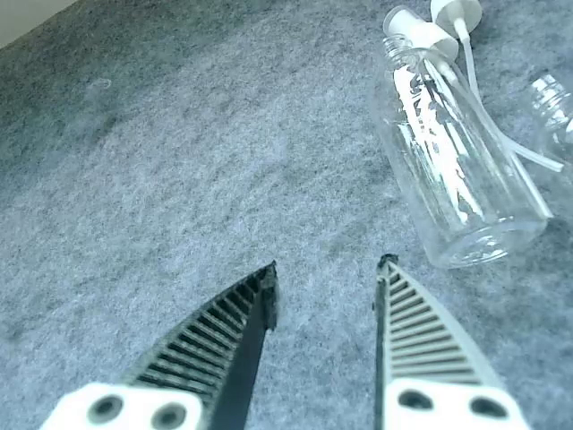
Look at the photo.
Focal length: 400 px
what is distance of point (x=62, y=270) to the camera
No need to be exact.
24 cm
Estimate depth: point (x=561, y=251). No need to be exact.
16 cm
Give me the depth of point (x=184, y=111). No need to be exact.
26 cm
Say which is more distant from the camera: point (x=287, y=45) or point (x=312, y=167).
point (x=287, y=45)
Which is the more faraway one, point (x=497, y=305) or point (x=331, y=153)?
point (x=331, y=153)
